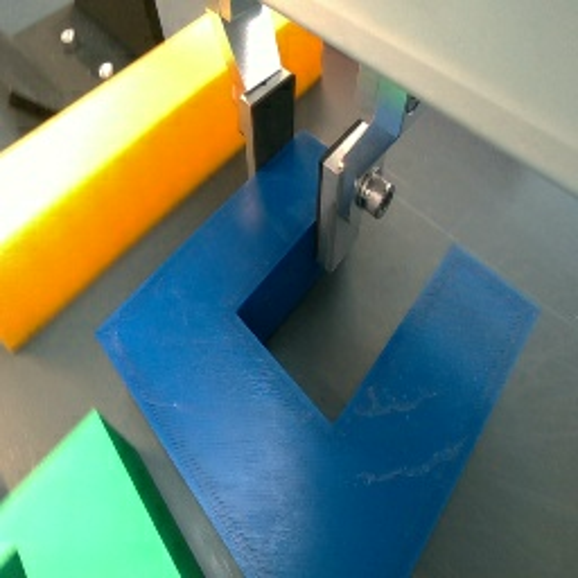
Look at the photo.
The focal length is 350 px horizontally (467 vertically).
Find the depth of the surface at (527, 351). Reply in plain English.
From the look of it, the surface at (527, 351) is 5.3 inches from the camera.
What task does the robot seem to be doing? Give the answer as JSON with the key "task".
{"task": "picking up or placing a shaped block"}
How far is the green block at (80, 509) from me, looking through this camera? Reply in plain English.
Seen from the camera, the green block at (80, 509) lies at a depth of 3.5 inches.
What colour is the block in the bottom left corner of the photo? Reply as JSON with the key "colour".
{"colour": "green"}
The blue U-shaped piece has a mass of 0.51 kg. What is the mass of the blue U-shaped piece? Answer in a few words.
0.51 kg
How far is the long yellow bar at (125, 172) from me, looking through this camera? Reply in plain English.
From the lens, the long yellow bar at (125, 172) is about 5.8 inches away.
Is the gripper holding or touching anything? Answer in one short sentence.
The gripper's fingers are on either side of one arm of the blue U-shaped block.
